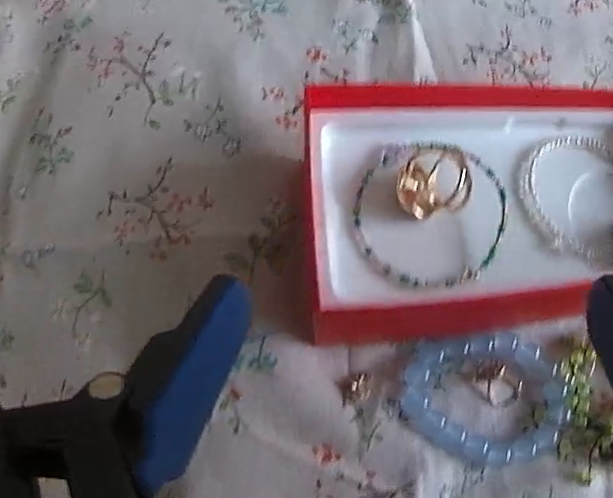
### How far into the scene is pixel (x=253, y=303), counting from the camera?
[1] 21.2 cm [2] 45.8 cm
[1]

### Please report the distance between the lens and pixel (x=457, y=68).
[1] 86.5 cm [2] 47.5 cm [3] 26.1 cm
[3]

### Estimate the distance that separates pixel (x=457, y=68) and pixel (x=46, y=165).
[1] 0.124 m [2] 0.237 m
[2]

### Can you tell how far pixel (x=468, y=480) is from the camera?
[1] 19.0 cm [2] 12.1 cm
[1]

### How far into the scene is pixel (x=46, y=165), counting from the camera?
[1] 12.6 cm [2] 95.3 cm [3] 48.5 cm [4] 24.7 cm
[4]

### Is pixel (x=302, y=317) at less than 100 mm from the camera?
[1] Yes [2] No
[2]

